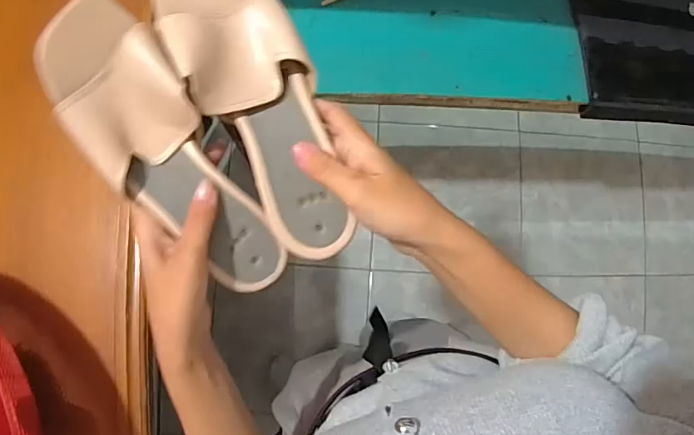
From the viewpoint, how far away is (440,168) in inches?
52.84

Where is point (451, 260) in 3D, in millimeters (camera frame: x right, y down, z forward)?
(67, 28, 325)

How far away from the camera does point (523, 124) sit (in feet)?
4.429

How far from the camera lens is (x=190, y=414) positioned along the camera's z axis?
0.337m

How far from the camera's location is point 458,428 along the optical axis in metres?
0.242

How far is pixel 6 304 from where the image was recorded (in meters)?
0.574

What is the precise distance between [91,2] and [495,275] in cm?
32.3

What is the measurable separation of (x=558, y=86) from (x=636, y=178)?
754 millimetres

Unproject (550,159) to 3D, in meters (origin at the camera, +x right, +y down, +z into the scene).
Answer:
(0.558, -0.149, 1.320)

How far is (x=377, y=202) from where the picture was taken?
309mm

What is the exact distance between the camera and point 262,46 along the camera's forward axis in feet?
1.087

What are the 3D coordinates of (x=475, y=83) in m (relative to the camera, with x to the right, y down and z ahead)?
(0.202, -0.205, 0.764)

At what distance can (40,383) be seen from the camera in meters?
0.553

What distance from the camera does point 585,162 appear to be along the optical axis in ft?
4.319
